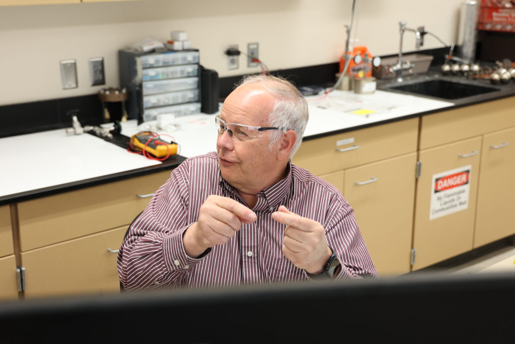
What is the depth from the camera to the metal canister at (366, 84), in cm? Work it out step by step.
Opposite edges: (353, 85), (376, 85)
True size parallel to the image plane: about 13.3 cm
Size in pixels = 376 - 353 = 23 px
Focal length: about 570 px
Distance from the camera = focal length * true size / size in pixels = 570 * 13.3 / 23 = 329.6 cm
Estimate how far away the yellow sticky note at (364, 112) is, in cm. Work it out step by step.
Opposite edges: (351, 112), (374, 112)
True size parallel to the image plane: about 12.0 cm
Size in pixels = 374 - 351 = 23 px
Distance from the camera = focal length * true size / size in pixels = 570 * 12.0 / 23 = 297.4 cm
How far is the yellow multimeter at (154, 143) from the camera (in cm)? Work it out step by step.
Opposite edges: (130, 137), (176, 154)
True size parallel to the image plane: about 18.9 cm
Size in pixels = sqrt((176 - 130)^2 + (154 - 137)^2) = 49 px
Distance from the camera = focal length * true size / size in pixels = 570 * 18.9 / 49 = 219.9 cm
